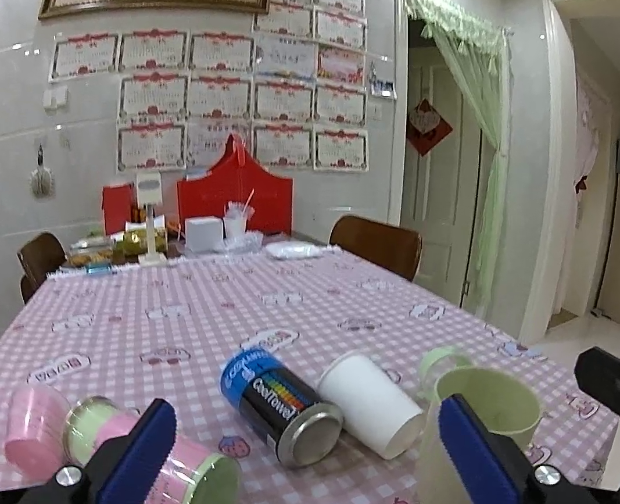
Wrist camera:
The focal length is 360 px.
Which one is closer up, the surface at column 267, row 86 or the surface at column 129, row 250?
[1] the surface at column 129, row 250 [2] the surface at column 267, row 86
Answer: 1
Work out which of the surface at column 45, row 72 and the surface at column 304, row 45 is closer to the camera.
[1] the surface at column 304, row 45 [2] the surface at column 45, row 72
Answer: 2
Work out how far the surface at column 32, row 143 is from the camera's viewpoint.
[1] 580mm [2] 1837mm [3] 1032mm [4] 3268mm
Answer: 3
Give me the difference in range between the surface at column 417, row 65 and the surface at column 131, row 210, the first being farther.
[1] 1165mm [2] 326mm [3] 616mm
Answer: 1
How far off is the surface at column 32, row 143 from the surface at column 417, row 65?
[1] 4876mm [2] 1212mm [3] 604mm [4] 2431mm
Answer: 4
how far apart the surface at column 267, row 86 and the surface at column 129, row 250
[1] 1395mm [2] 895mm
Answer: 2
